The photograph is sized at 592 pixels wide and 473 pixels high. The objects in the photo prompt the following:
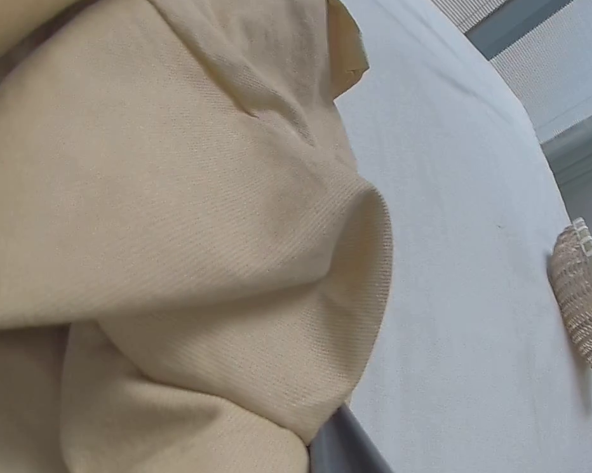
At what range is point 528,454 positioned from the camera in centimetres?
24.2

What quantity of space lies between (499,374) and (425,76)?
0.376 m

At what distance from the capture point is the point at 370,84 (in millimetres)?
285

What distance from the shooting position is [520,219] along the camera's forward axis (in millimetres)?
444

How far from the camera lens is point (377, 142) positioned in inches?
9.87

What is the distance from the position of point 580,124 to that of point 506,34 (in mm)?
692

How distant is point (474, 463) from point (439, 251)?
16.2cm

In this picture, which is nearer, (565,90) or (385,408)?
(385,408)

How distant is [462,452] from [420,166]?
232mm

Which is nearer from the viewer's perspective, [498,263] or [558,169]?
[498,263]

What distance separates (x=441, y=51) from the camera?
556mm

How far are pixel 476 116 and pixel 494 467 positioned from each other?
0.523 meters

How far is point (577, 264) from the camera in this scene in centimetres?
39.4

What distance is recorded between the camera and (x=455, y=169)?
33.5 cm

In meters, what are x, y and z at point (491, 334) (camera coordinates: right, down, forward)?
(0.174, 0.089, 0.263)

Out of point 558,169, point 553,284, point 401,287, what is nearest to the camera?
point 401,287

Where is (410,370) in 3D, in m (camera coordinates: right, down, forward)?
(0.067, 0.079, 0.182)

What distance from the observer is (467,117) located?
46.5cm

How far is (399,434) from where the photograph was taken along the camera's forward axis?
0.161 m

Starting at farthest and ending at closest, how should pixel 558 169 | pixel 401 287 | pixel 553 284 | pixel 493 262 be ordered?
1. pixel 558 169
2. pixel 553 284
3. pixel 493 262
4. pixel 401 287

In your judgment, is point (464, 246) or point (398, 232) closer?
point (398, 232)

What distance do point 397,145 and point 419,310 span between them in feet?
0.470

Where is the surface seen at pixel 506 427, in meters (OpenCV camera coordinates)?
(0.179, 0.166, 0.231)
